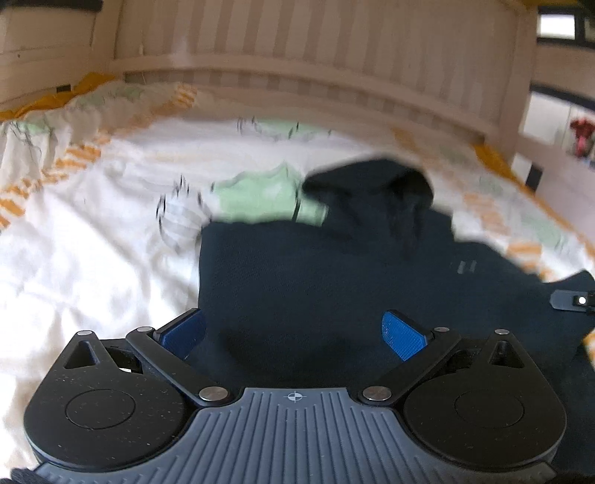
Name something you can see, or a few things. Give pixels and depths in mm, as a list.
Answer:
- slatted wooden headboard (316,56): 871 mm
- duvet (93,261): 191 mm

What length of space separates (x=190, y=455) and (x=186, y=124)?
73.6 cm

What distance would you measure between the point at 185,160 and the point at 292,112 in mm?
536

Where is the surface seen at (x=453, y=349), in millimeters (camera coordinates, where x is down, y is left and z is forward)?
(33, -53, 77)

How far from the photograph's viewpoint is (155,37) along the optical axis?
2.542ft

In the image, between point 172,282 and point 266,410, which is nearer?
point 266,410

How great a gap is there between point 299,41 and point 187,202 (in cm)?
93.4

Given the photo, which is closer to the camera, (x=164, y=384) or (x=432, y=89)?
(x=164, y=384)

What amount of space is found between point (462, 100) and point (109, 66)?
1.529 meters

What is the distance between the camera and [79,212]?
237mm

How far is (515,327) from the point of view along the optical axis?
0.629ft

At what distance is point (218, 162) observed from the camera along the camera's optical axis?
430mm

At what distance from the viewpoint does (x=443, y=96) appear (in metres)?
0.924

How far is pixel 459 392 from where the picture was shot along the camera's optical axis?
5.5 cm

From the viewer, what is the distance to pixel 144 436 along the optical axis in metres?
0.042

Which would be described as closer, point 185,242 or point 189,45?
point 185,242

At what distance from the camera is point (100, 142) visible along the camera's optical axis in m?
0.431

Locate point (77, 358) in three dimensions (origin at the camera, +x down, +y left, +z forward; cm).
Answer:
(3.7, 7.3, 6.7)
